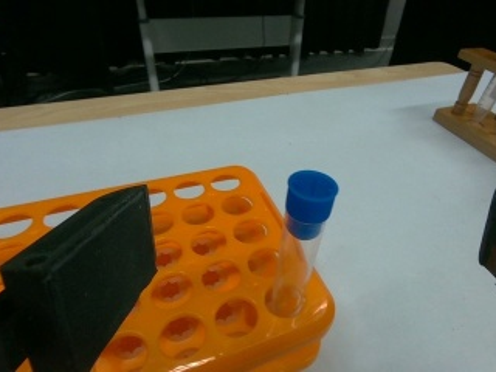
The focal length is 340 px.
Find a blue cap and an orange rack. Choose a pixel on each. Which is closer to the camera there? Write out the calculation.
Blue cap: at (310, 185), depth ≈ 10.9 cm
Orange rack: at (202, 326), depth ≈ 13.8 cm
Compare the depths: 10.9 < 13.8
Closer to the camera: blue cap
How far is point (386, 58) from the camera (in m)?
2.50
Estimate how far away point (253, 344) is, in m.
0.14
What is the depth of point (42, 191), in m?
0.26
